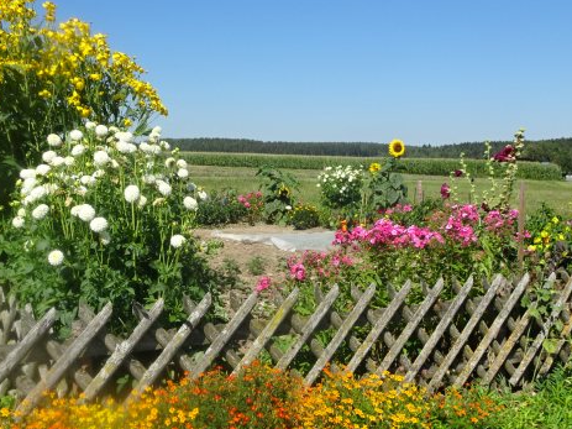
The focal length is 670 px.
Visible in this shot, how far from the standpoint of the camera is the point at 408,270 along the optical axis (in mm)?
5152

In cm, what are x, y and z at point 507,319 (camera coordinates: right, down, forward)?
(165, 79, 522)

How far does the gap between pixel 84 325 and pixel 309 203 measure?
34.9 ft

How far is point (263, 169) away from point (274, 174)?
0.33m

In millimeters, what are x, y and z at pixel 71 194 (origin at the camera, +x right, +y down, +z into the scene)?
(-1313, -121, 4008)

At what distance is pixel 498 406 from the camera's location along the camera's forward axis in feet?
15.3

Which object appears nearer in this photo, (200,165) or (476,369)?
(476,369)

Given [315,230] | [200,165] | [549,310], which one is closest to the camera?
[549,310]

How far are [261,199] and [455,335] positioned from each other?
30.5ft

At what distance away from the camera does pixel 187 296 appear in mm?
4100

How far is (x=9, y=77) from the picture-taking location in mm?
4704

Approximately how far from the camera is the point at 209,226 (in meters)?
12.6

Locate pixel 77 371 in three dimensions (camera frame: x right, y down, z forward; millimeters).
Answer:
(-1243, 935, 3913)

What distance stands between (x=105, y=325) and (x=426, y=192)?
72.2 feet

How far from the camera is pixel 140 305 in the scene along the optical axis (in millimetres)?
3929

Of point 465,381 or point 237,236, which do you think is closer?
point 465,381

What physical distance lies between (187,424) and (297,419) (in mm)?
661

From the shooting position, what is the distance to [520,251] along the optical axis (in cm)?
557

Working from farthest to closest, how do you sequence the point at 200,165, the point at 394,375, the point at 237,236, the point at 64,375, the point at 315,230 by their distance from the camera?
the point at 200,165 → the point at 315,230 → the point at 237,236 → the point at 394,375 → the point at 64,375

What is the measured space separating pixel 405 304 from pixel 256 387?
4.94ft

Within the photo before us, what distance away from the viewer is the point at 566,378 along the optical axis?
535 cm

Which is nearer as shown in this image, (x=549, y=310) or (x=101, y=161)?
(x=101, y=161)

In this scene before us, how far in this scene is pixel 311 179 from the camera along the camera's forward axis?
32.5 m
